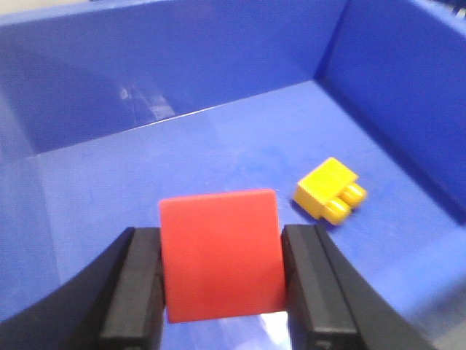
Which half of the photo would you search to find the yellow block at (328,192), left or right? Right
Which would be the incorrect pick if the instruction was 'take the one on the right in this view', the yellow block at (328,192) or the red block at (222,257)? The red block
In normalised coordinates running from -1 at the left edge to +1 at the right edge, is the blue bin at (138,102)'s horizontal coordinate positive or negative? Negative
